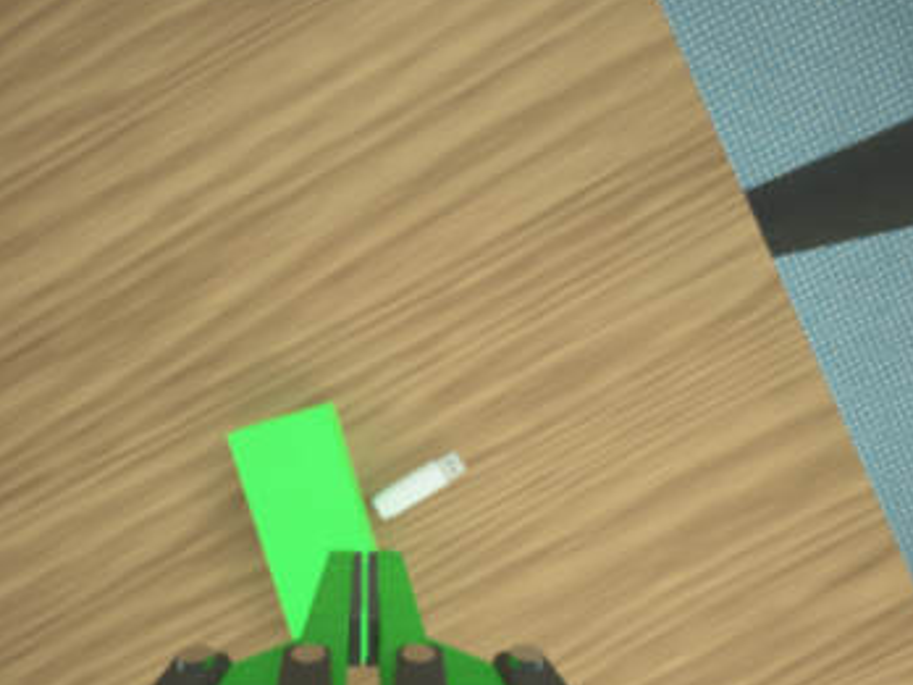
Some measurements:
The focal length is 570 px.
[request] How far ahead along the tool axis is the USB stick at pixel <418, 484> from the TCP, in centimetres? Number only.
[reply] 16.8
[request] What would it take, sideways and vertically, for the arm to point at the surface at <683, 200>, in centimetres?
[reply] right by 16.2; up by 12.2
[request] teleop check: sideways distance from claw to the USB stick at pixel <418, 484>, in centimetres?
[reply] right by 2.7
[request] depth from camera for the block at pixel <303, 502>
Measure in centimetres. Number only.
[reply] 28.0
[request] How far left or right should I steer the arm to line up with the block at pixel <303, 502>, in centimetres?
[reply] left by 3.2
